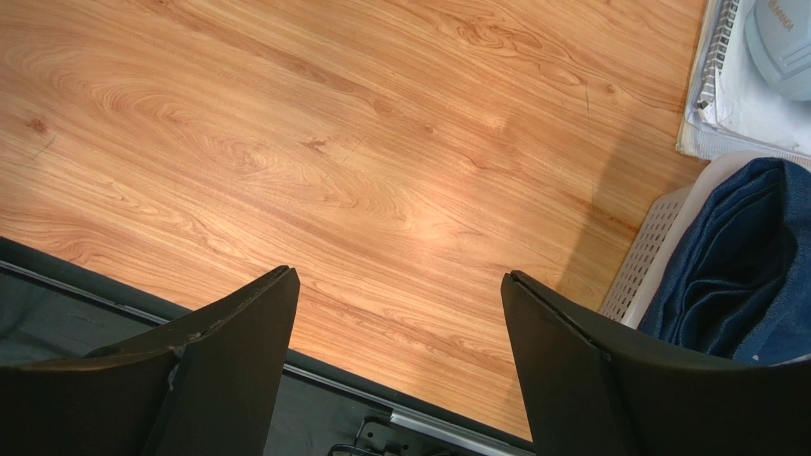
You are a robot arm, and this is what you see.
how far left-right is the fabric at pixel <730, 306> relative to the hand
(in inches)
Right by 8.9in
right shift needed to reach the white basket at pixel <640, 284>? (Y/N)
Y
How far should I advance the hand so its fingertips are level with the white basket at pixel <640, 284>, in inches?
About 4.0in
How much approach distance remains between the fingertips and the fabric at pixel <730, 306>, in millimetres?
About 51mm
